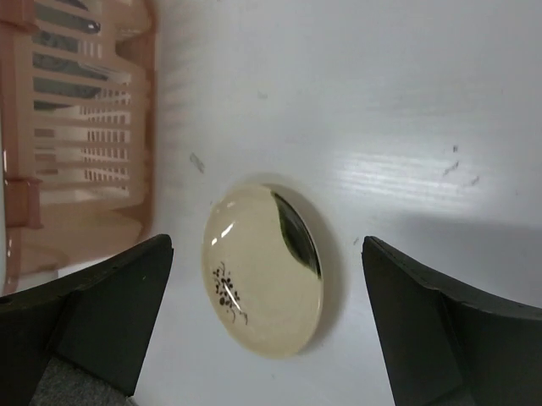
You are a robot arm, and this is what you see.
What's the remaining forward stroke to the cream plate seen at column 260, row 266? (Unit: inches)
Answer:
2.7 in
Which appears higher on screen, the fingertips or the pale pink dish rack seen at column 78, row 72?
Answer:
The pale pink dish rack seen at column 78, row 72
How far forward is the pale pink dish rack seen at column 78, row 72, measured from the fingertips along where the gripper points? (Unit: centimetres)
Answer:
23.5 cm
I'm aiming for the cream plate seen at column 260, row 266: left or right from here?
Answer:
Left
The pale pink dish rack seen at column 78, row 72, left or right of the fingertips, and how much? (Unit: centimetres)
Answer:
Left 20.1 cm
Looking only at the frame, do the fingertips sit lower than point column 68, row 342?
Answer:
No
